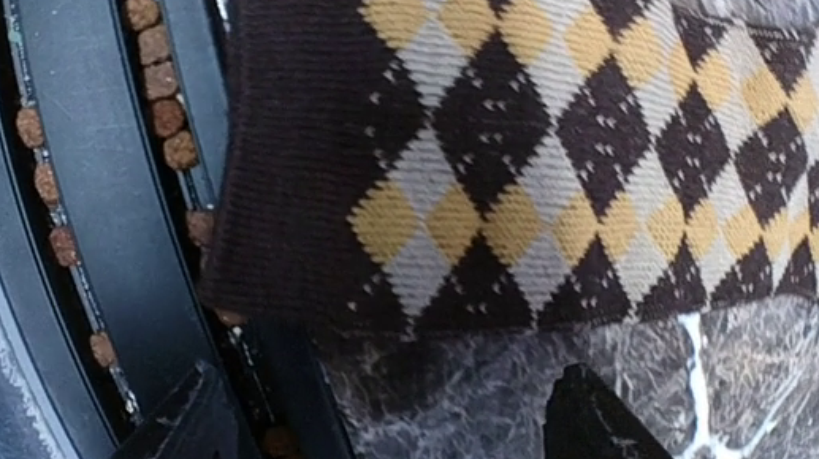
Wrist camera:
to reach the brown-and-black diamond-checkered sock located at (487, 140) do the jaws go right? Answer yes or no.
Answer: Yes.
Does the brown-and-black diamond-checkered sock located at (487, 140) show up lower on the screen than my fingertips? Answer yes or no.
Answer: No.
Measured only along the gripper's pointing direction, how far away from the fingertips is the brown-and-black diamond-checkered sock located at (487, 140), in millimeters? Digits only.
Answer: 46
